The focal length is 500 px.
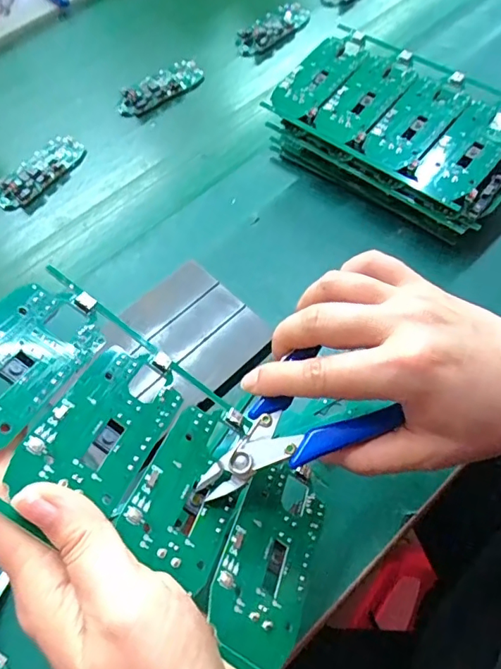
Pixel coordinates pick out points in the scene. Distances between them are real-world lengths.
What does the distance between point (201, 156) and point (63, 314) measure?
0.303m

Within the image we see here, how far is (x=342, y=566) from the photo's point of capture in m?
0.288

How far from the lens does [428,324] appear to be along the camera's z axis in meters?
0.211

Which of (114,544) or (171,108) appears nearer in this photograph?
(114,544)

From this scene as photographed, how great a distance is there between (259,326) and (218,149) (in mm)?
219

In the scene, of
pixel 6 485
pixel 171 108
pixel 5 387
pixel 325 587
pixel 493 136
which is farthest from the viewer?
pixel 171 108

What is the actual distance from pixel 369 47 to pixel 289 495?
0.365 m

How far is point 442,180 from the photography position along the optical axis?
363 mm

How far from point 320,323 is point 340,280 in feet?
0.087

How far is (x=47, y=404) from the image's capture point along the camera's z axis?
0.682 feet

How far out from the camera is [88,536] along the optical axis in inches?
6.70

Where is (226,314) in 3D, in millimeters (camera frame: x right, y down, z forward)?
(-18, -15, 366)

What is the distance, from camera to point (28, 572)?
174mm

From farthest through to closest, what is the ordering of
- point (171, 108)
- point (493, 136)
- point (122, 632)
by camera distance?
point (171, 108) > point (493, 136) > point (122, 632)

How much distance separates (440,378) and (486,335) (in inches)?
1.39

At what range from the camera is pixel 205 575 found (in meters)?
0.205

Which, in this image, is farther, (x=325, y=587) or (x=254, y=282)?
(x=254, y=282)

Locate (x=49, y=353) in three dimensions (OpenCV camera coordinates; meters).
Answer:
(-0.089, 0.008, 0.221)

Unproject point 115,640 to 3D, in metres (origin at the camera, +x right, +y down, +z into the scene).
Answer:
(-0.041, 0.094, 0.153)

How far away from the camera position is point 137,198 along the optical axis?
45.2 cm

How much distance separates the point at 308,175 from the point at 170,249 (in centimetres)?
14.0

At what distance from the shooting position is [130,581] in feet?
0.536

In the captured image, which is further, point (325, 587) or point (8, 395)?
point (325, 587)
